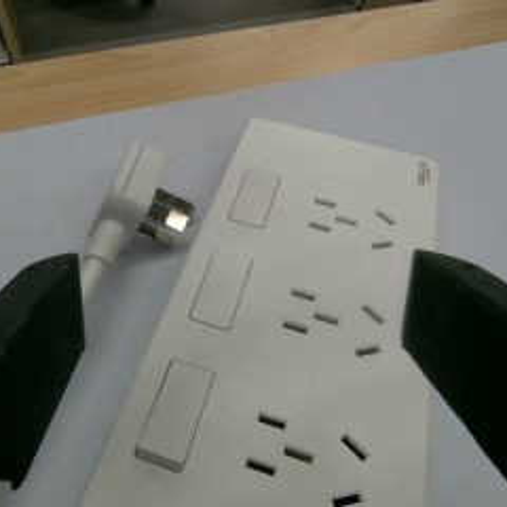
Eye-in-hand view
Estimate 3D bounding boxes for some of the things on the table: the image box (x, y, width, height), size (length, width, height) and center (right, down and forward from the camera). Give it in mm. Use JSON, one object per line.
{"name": "white power plug", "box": [82, 139, 112, 163], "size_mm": [60, 27, 34], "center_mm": [-46, -6, 173]}

